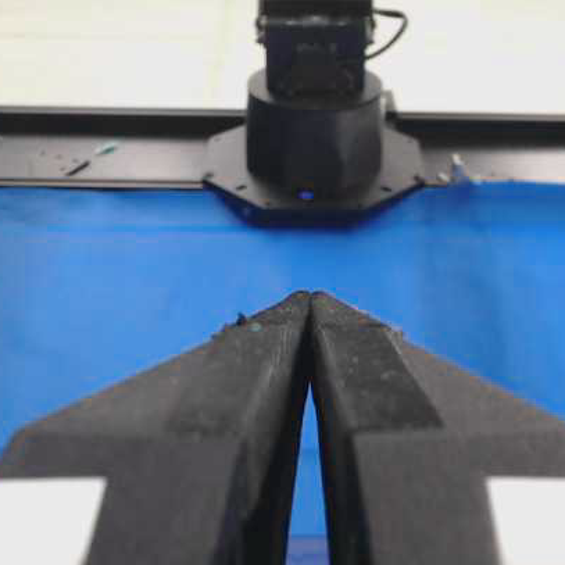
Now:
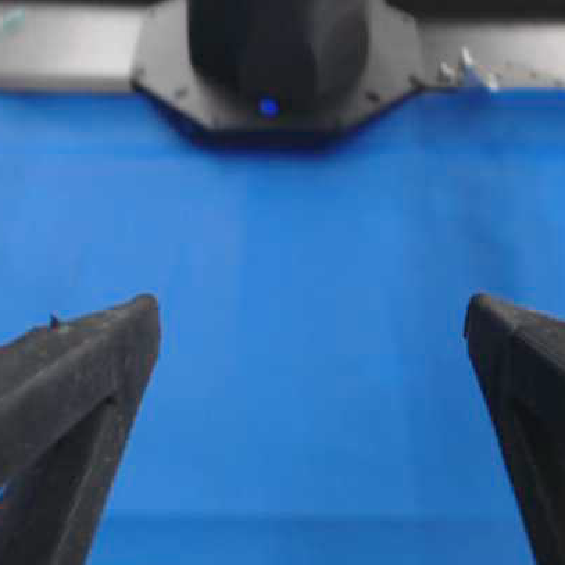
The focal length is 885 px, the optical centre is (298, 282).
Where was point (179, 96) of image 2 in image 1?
[239, 189]
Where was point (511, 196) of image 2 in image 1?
[493, 256]
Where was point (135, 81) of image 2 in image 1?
[205, 181]
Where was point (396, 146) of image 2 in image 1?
[404, 224]
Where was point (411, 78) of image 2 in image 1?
[415, 177]
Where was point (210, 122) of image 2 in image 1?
[263, 205]
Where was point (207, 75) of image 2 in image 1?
[260, 176]
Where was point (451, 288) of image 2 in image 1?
[447, 312]
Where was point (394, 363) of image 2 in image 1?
hidden
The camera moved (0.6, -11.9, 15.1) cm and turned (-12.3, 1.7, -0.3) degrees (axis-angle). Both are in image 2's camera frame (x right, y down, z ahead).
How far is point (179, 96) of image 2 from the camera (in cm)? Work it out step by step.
Same point in image 1: (239, 189)
Lens distortion: small
Without the rotation = (239, 189) rotated by (12.3, -1.7, 0.3) degrees = (210, -12)
Shift in y = -12 - 96 = -108 px
Pixels from centre = -12 - 282 = -294 px
Depth = (focal length × move down - pixels from centre × move ahead) / shift = (885 × (-11.9) - (-294) × 15.1) / (-108) = (-10531.5 - (-4439.4)) / (-108) = -6092.1 / (-108) = 56.4 cm
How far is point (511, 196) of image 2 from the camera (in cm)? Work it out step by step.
Same point in image 1: (493, 256)
Lens distortion: small
Without the rotation = (493, 256) rotated by (12.3, -1.7, 0.3) degrees = (472, 63)
Shift in y = 63 - 196 = -133 px
Pixels from centre = 63 - 282 = -219 px
Depth = (focal length × move down - pixels from centre × move ahead) / shift = (885 × (-11.9) - (-219) × 15.1) / (-133) = (-10531.5 - (-3306.9)) / (-133) = -7224.6 / (-133) = 54.3 cm
